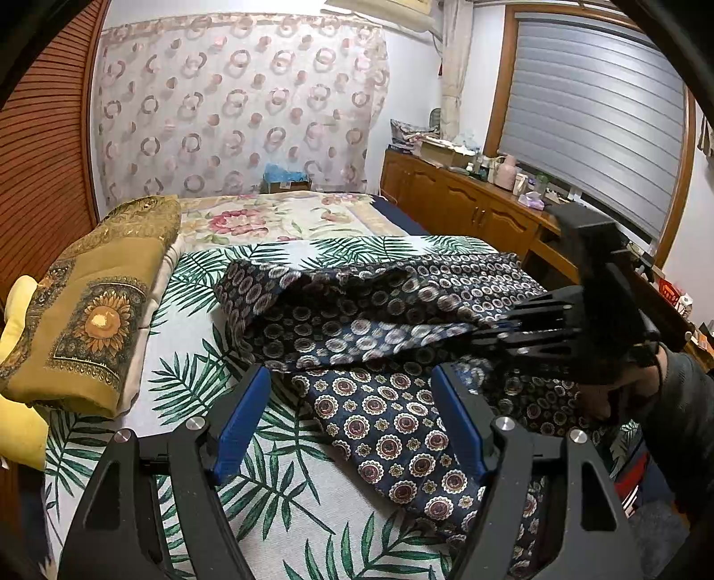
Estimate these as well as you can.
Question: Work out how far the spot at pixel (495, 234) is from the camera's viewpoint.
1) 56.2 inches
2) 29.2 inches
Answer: 1

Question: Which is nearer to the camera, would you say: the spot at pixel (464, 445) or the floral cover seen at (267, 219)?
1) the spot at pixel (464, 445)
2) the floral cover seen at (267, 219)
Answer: 1

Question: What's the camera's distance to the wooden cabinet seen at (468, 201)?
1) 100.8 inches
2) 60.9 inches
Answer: 2

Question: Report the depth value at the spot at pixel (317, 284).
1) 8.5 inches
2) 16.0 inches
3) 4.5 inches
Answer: 1

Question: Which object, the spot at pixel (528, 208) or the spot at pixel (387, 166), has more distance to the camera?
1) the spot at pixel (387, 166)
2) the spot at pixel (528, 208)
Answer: 1

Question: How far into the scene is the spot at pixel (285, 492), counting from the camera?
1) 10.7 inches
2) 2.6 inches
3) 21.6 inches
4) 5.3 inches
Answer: 4

